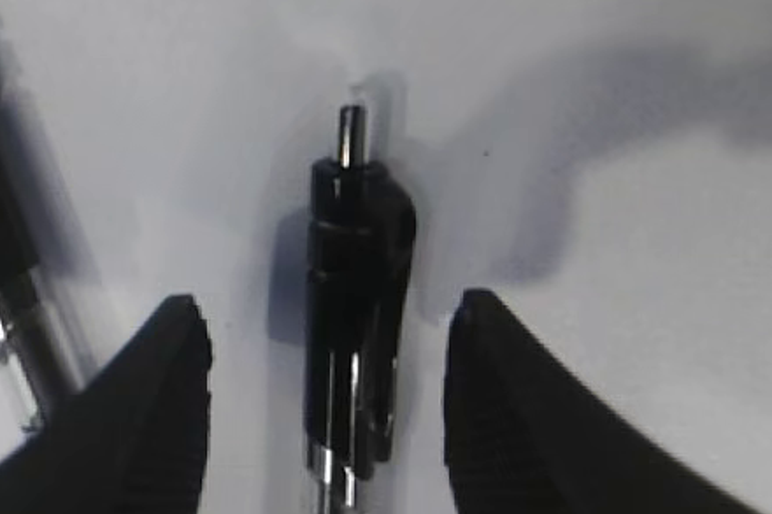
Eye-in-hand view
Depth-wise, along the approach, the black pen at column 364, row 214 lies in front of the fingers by 0.3 in.
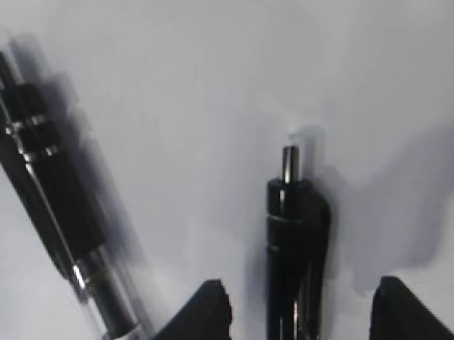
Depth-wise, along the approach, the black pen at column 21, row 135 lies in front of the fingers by 0.6 in.
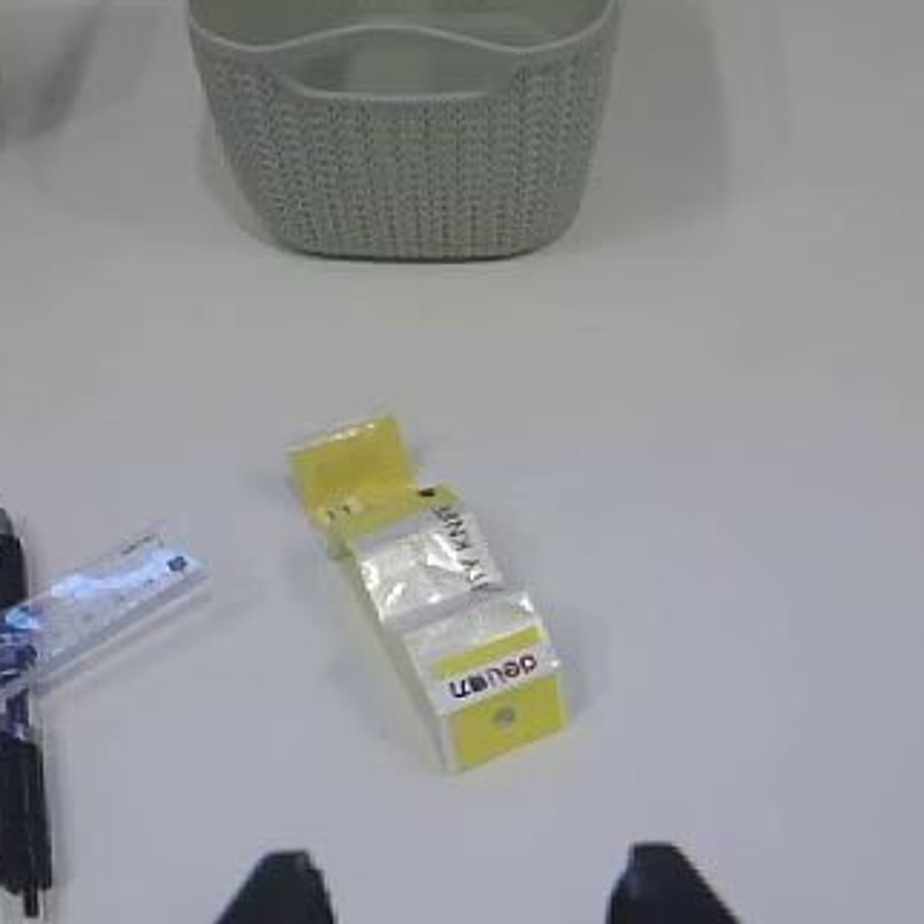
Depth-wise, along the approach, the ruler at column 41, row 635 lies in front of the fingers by 10.8 in.
